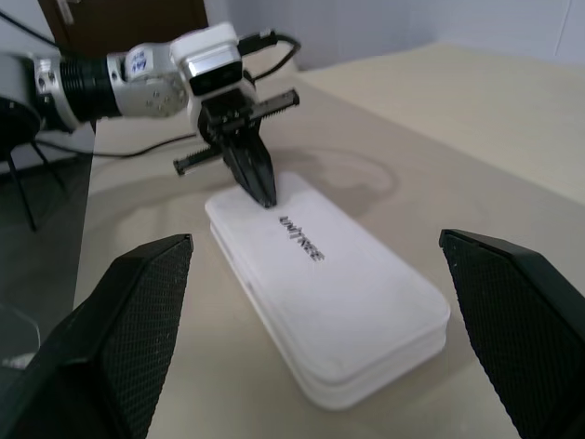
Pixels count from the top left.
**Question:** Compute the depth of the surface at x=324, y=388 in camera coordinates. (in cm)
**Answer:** Maybe 16.8 cm.

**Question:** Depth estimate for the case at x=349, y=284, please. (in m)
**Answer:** The case at x=349, y=284 sits about 0.206 m away.

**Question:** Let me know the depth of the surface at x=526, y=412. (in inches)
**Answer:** It's about 2.7 in away.

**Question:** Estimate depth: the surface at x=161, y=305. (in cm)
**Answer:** 7.7 cm or so.

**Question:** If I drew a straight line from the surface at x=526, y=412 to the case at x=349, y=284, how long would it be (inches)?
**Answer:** It's about 5.5 in.

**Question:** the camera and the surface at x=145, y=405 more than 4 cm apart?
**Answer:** Yes.

